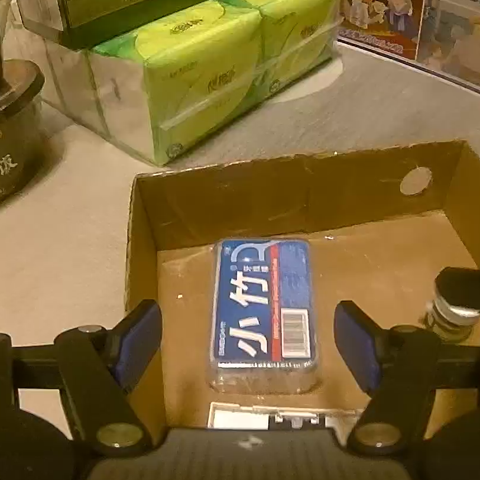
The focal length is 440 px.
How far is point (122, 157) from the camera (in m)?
0.364
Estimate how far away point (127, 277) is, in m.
0.189
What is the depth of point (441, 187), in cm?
28.6
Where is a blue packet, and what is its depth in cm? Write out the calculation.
Location: (262, 350)
Endpoints: (213, 316), (313, 316)
Size in the image = 313 - 213 = 100 px
Real size: about 4.9 cm
Depth = focal length * real size / size in the image = 440 * 4.9 / 100 = 21.6 cm
